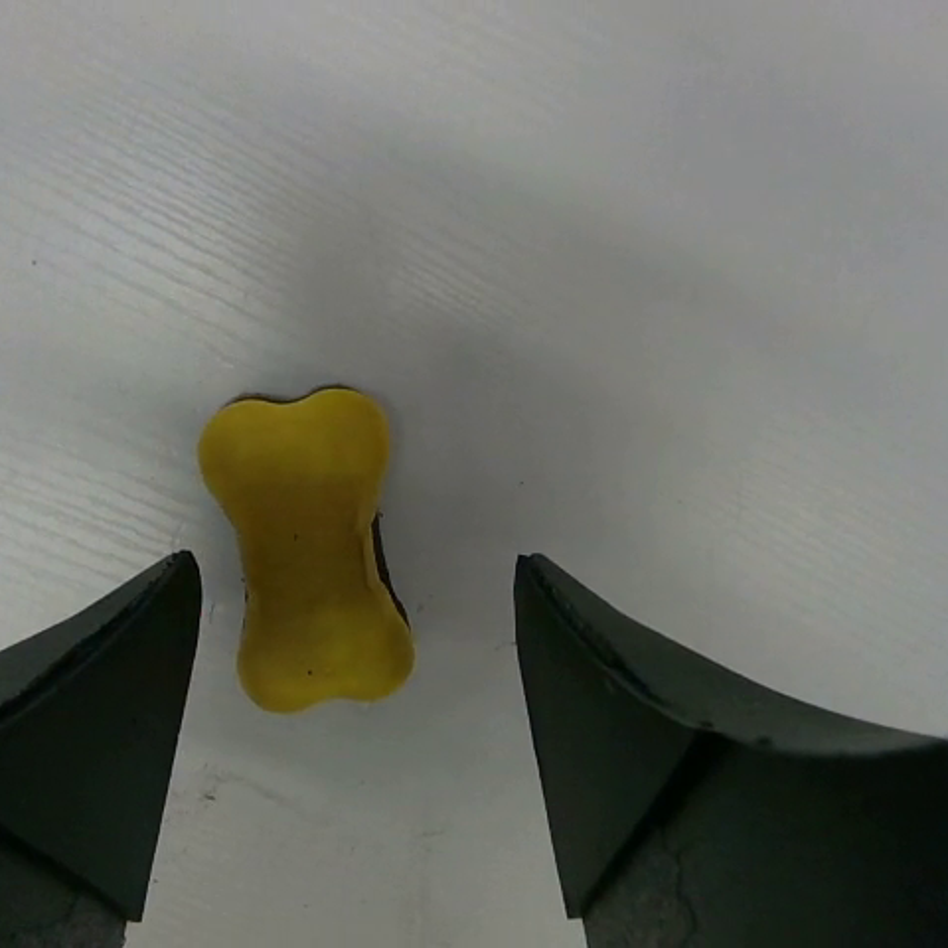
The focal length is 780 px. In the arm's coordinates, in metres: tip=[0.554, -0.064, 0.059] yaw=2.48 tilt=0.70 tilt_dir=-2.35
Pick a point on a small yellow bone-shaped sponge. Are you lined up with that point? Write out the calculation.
Small yellow bone-shaped sponge: pixel (307, 548)
Where the gripper would land, going straight down: (354, 546)
Error right in the image ≈ -0.010 m
Error up in the image ≈ 0.000 m
Image right, in the arm's axes = (cos(yaw), sin(yaw)) = (cos(2.48), sin(2.48)) = (-0.789, 0.614)
Image up, in the arm's axes = (-sin(yaw), cos(yaw)) = (-0.614, -0.789)
Move = error right × image right + error up × image up = -0.010 × (-0.789, 0.614) + 0.000 × (-0.614, -0.789) = (0.008, -0.006) m
Goal = tip + move = (0.554, -0.064) + (0.008, -0.006) = (0.562, -0.070) m
Length of the move = √(0.008² + (-0.006)²) = 0.010 m
Lined up (within 0.02 m)? 0.010 < 0.02, so yes
